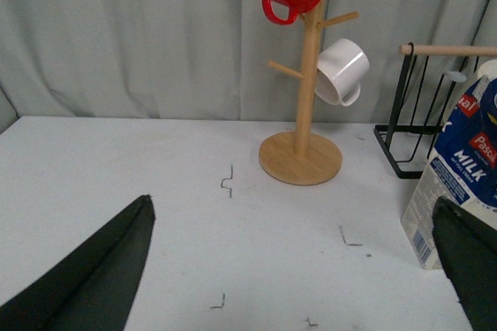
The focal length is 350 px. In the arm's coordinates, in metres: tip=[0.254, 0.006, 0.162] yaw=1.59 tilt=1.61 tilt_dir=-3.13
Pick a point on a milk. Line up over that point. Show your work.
Milk: at (476, 172)
Going straight down, the gripper lands: below the image
Gap right in the image ≈ 0.210 m
Gap up in the image ≈ 0.194 m
Image right, in the arm's axes = (cos(yaw), sin(yaw)) = (cos(1.59), sin(1.59)) = (-0.019, 1.000)
Image up, in the arm's axes = (-sin(yaw), cos(yaw)) = (-1.000, -0.019)
Move = gap right × image right + gap up × image up = 0.210 × (-0.019, 1.000) + 0.194 × (-1.000, -0.019) = (-0.198, 0.206) m
New position = tip + move = (0.254, 0.006) + (-0.198, 0.206) = (0.056, 0.212) m
Length of the move = √((-0.198)² + 0.206²) = 0.286 m
Lined up already (within 0.02 m)? 0.286 ≥ 0.02, so no
